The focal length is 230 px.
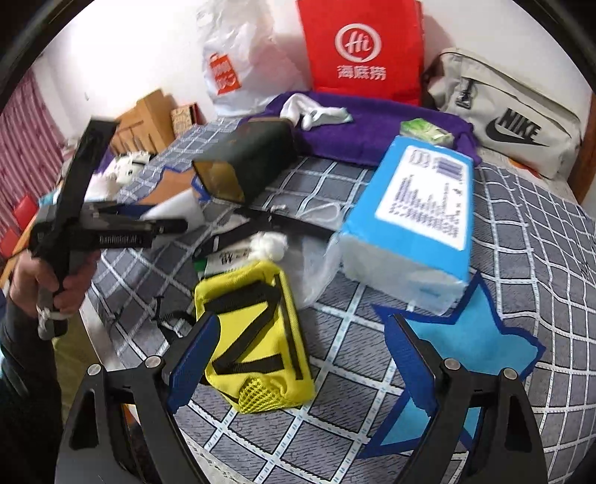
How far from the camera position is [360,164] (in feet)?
0.921

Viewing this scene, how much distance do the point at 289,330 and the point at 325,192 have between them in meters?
0.165

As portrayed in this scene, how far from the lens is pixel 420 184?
15.6cm

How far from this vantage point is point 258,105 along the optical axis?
0.422 metres

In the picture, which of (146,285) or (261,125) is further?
(261,125)

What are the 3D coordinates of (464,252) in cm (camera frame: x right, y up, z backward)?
(10.1, 0.0, -11.8)

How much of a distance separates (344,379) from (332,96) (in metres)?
0.482

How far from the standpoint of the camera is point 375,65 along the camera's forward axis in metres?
0.303

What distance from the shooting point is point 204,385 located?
0.143 m

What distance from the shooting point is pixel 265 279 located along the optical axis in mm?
161

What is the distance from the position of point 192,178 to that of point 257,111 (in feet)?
0.809

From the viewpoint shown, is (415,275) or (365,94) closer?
(415,275)

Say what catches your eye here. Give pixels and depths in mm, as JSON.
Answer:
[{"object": "blue tissue pack", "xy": [417, 209], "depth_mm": 142}, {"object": "yellow pouch", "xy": [257, 335], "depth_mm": 145}]

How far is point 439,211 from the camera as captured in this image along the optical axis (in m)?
0.138

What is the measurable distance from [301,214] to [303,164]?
10.0 centimetres

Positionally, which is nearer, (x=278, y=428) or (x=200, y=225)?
(x=278, y=428)

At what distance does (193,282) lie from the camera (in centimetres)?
20.2

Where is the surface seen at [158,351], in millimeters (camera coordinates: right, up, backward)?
(-129, -87, -162)
